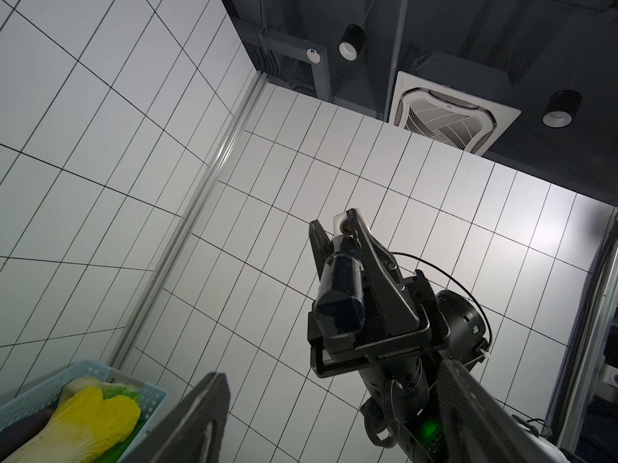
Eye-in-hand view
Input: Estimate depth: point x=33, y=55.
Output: 39 centimetres
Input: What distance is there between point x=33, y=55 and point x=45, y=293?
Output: 39 centimetres
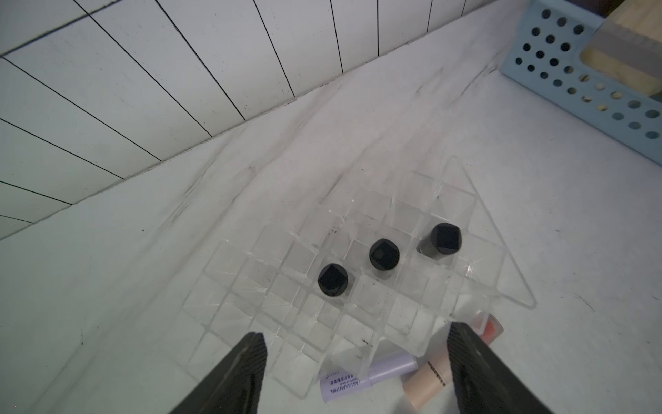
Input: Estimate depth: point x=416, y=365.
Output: 19 centimetres
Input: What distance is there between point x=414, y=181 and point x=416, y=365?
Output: 15 centimetres
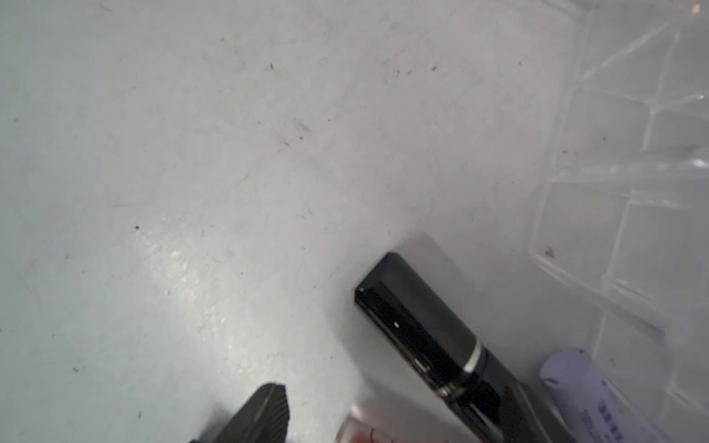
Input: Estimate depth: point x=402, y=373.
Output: 12 centimetres
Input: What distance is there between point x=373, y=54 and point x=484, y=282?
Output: 8 centimetres
